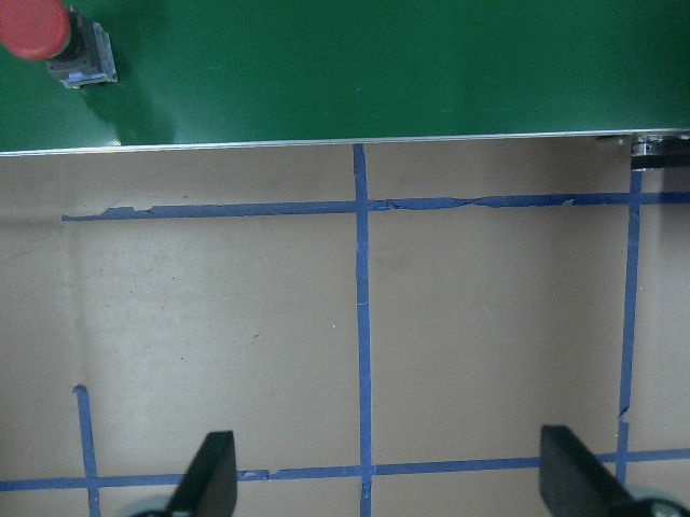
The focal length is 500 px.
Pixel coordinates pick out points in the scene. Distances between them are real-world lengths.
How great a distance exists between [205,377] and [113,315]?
9.5 cm

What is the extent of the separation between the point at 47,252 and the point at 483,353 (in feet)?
1.260

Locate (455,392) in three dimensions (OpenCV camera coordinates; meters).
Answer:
(0.098, 0.119, 0.451)

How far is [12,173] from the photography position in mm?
408

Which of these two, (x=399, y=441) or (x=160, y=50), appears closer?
(x=160, y=50)

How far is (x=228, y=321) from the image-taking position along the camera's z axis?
433 millimetres

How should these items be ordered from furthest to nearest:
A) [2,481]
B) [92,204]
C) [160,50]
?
[2,481] → [92,204] → [160,50]

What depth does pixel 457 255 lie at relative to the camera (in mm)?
432

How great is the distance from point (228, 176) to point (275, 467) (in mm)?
264

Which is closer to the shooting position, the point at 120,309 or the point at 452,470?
the point at 120,309

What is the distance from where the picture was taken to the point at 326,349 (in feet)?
1.445

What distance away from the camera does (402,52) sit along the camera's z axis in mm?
340

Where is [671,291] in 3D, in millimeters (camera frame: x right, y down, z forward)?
(290, 28, 444)

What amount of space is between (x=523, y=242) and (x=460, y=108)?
0.147 metres

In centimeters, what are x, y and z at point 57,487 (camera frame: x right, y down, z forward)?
(-26.1, 20.6, 45.0)

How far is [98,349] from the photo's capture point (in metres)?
0.432

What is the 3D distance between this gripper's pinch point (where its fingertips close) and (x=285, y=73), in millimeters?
262

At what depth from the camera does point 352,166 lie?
0.418 metres

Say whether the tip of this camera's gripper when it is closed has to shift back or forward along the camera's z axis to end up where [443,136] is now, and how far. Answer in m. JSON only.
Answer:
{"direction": "forward", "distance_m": 0.184}

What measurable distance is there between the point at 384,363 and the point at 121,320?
0.758 feet

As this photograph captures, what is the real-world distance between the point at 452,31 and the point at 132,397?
394 millimetres

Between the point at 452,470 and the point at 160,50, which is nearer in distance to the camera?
the point at 160,50

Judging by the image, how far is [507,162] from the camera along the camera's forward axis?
0.422 metres

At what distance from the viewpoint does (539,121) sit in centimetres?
34.6

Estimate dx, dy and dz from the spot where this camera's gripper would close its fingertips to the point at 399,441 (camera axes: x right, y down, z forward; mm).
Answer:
(36, 107, 295)

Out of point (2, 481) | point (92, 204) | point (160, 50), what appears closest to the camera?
point (160, 50)

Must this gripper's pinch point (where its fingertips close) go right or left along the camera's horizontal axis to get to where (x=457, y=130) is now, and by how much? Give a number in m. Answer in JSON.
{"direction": "right", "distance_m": 0.064}
